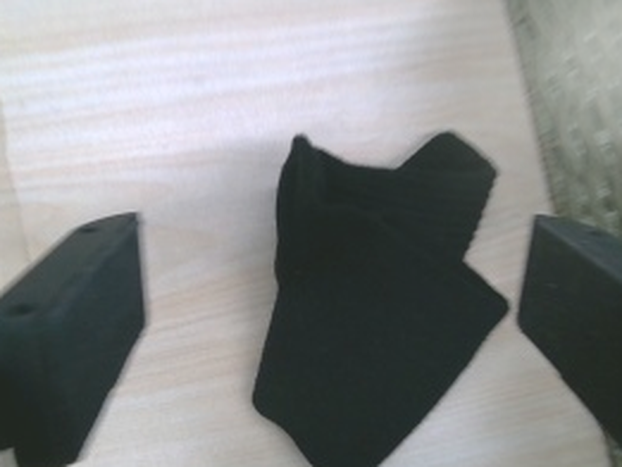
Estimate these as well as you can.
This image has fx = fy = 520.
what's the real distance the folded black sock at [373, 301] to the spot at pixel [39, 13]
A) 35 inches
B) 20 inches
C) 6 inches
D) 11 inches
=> C) 6 inches
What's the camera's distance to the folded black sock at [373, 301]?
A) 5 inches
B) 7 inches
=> B) 7 inches
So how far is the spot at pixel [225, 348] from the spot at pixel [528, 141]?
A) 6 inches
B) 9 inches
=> A) 6 inches
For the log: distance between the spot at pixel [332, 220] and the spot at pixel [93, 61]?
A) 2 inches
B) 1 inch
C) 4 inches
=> C) 4 inches
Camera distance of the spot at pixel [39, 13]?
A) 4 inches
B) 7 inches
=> B) 7 inches
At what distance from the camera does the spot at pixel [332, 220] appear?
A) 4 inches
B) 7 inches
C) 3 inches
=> B) 7 inches
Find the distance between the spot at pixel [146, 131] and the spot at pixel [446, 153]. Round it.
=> 4 inches
